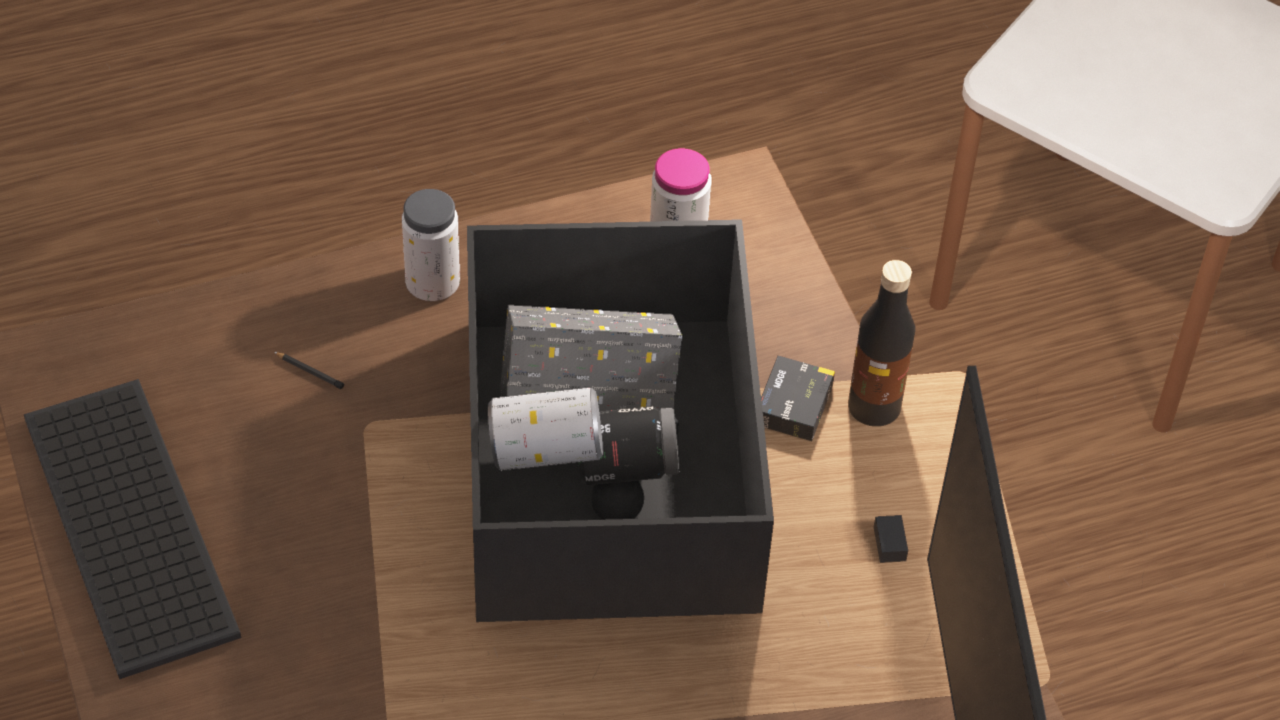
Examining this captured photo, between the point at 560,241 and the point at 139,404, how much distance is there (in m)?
0.495

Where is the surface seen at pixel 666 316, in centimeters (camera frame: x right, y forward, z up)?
(2.9, 281.0, 4.7)

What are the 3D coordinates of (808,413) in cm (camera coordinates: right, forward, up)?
(18.5, 286.1, -5.9)

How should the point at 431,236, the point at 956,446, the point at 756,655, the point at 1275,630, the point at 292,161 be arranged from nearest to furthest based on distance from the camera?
the point at 956,446, the point at 756,655, the point at 431,236, the point at 1275,630, the point at 292,161

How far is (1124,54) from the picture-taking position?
3.593m

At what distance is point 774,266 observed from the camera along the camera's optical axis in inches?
119.20

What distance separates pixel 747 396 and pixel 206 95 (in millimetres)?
1646

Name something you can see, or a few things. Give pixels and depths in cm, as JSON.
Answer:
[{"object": "pencil", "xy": [311, 370], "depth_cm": 290.2}]

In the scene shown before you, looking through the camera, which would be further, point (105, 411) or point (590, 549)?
point (105, 411)

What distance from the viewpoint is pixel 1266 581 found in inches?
142.21

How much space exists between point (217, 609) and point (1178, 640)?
1.454 m

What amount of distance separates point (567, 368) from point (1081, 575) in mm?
1135

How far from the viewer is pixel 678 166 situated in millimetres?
2932

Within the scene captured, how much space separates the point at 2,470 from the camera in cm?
366.2

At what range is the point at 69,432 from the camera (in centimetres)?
283.1

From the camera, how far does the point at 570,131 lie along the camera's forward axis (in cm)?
410.0

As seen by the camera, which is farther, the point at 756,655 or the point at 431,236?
the point at 431,236

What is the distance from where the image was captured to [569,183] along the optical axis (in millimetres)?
4032
